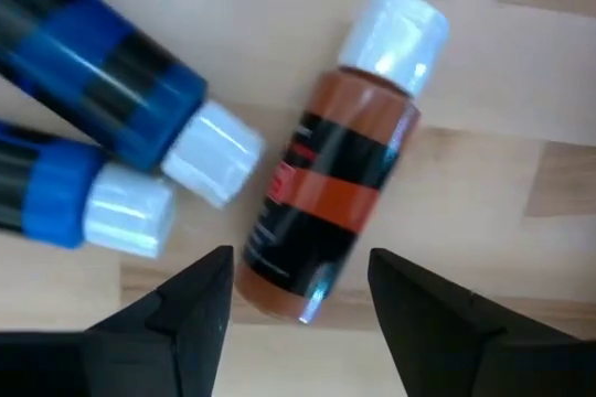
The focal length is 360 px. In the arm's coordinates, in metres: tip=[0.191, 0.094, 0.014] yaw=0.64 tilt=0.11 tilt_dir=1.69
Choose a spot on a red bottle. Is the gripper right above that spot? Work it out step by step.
Red bottle: at (329, 189)
Spot straight below the gripper: (303, 260)
Offset right in the image ≈ 0.008 m
Offset up in the image ≈ 0.022 m
Image right, in the arm's axes = (cos(yaw), sin(yaw)) = (cos(0.64), sin(0.64)) = (0.802, 0.597)
Image up, in the arm's axes = (-sin(yaw), cos(yaw)) = (-0.597, 0.802)
Move = offset right * image right + offset up * image up = 0.008 * (0.802, 0.597) + 0.022 * (-0.597, 0.802) = (-0.007, 0.022) m
Target = tip + move = (0.191, 0.094) + (-0.007, 0.022) = (0.184, 0.116) m
Distance to move = sqrt((-0.007)^2 + 0.022^2) = 0.023 m
Lined up (within 0.02 m)? 0.023 >= 0.02, so no
